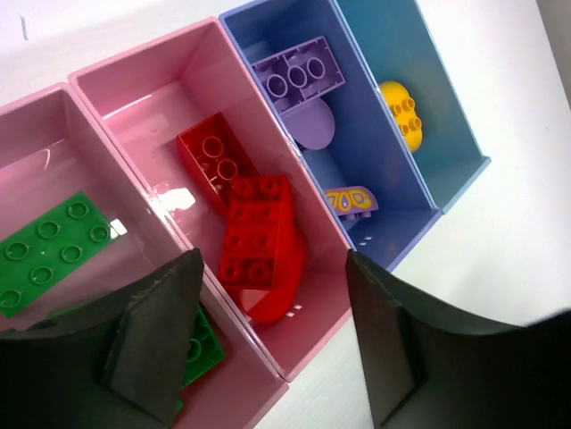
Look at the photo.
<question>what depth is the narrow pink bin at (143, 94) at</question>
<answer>20.7 cm</answer>
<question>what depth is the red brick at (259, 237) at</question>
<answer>18.6 cm</answer>
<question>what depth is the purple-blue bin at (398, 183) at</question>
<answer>24.4 cm</answer>
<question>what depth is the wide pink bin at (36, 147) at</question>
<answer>17.6 cm</answer>
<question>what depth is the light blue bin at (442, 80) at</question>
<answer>25.6 cm</answer>
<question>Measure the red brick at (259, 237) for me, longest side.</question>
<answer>6.1 cm</answer>
